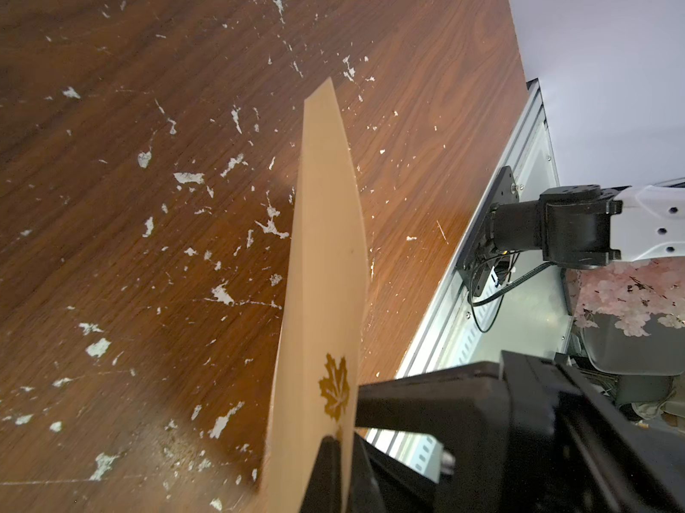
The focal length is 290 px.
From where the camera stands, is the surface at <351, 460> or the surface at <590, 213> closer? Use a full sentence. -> Comparing the surface at <351, 460> with the surface at <590, 213>, the nearer to the camera is the surface at <351, 460>.
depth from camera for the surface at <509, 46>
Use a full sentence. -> The surface at <509, 46> lies at roughly 462 millimeters from the camera.
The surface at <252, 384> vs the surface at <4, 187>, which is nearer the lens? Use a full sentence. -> Checking the surface at <252, 384> against the surface at <4, 187>, the one with less depth is the surface at <4, 187>.
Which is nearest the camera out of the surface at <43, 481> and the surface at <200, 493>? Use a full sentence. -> In this photo, of the surface at <43, 481> and the surface at <200, 493>, the one closer to the camera is the surface at <43, 481>.
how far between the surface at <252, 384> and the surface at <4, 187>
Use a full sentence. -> Going straight from the surface at <252, 384> to the surface at <4, 187> covers 161 millimeters.
